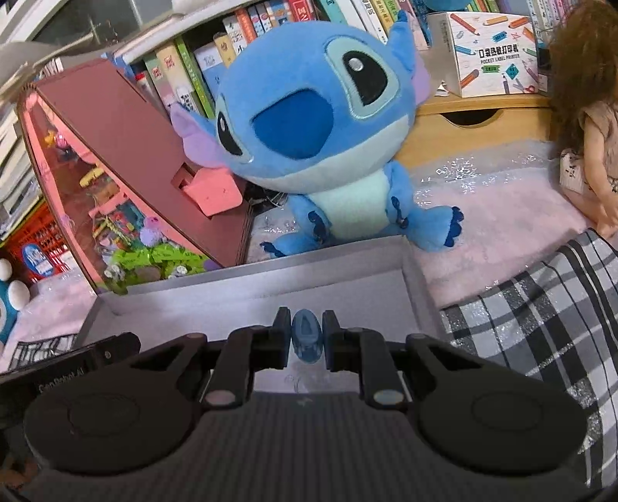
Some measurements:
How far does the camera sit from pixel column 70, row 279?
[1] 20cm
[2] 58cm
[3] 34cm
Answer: 3
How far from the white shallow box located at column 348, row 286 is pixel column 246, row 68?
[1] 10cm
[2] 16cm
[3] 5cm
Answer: 2
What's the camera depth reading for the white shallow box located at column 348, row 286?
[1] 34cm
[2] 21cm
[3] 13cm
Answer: 2
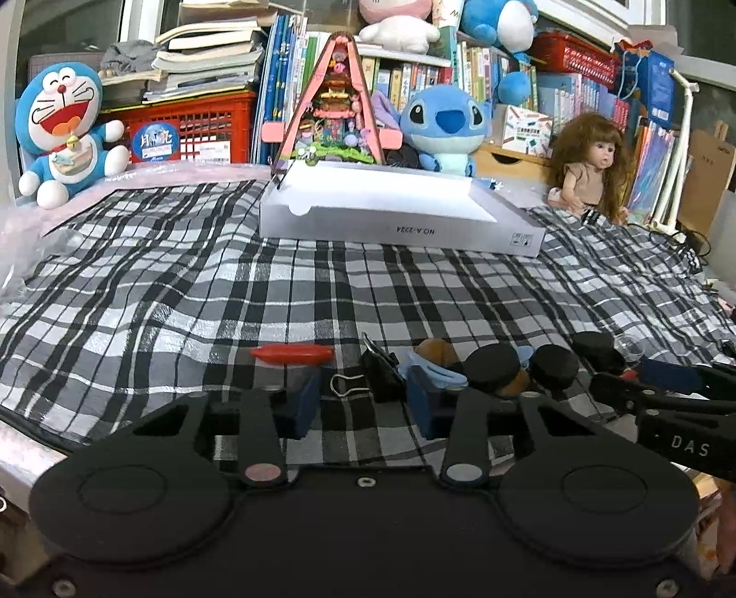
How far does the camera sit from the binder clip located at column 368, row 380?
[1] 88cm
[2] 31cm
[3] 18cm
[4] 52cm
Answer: 3
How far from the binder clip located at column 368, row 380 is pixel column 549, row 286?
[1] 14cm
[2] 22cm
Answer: 2
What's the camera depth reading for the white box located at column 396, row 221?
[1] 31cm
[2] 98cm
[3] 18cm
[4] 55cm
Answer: 1
